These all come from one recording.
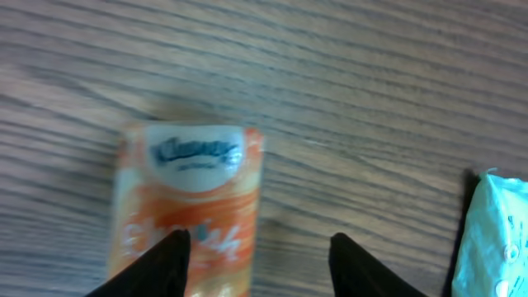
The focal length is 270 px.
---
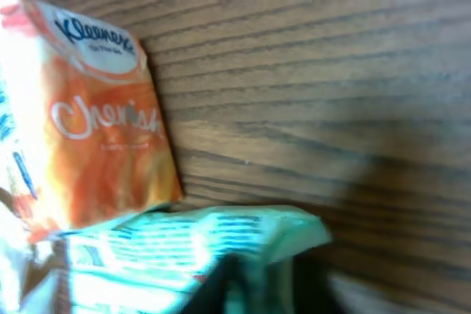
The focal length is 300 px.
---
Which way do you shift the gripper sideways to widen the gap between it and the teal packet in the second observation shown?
Right
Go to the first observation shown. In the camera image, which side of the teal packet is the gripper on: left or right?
Left
